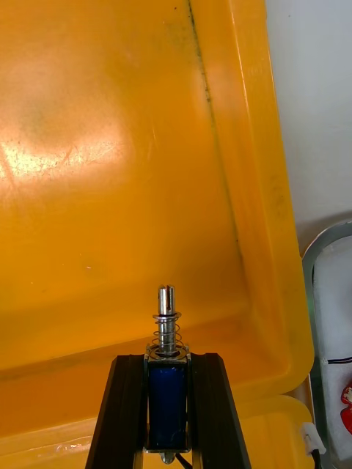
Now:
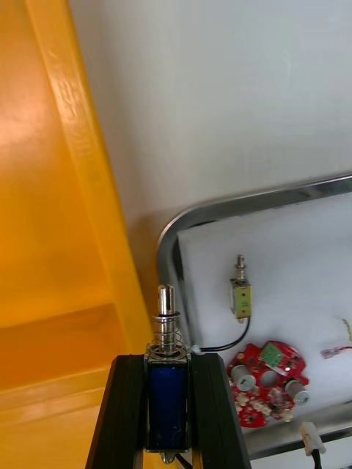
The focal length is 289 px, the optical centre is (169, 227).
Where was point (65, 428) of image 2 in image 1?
hidden
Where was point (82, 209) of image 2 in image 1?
[219, 226]
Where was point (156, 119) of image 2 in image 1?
[295, 136]
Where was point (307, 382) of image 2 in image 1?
out of view
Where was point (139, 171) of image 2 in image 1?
hidden
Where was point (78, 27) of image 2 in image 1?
hidden
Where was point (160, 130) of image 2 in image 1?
[298, 147]
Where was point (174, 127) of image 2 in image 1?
[311, 143]
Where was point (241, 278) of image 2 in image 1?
out of view
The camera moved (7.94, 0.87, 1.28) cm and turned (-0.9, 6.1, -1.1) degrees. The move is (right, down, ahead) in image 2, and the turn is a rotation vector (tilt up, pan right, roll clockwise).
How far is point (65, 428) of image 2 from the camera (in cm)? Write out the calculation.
Same point in image 1: hidden, so can't triangulate
Depth ~ 27.0 cm
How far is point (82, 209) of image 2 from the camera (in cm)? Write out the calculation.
Same point in image 1: (219, 226)
Lens distortion: small
With the camera's turn undone = (219, 226) rotated by (0.9, -6.1, 1.1) degrees = (188, 222)
Parallax in x = 188 - 82 = 106 px
Pixels from centre = 188 - 169 = 19 px
Depth = (focal length * move right - pixels from centre * move ahead) / parallax = (289 * 7.94 - 19 * 1.28) / 106 = (2294.66 - 24.32) / 106 = 2270.34 / 106 = 21.4 cm
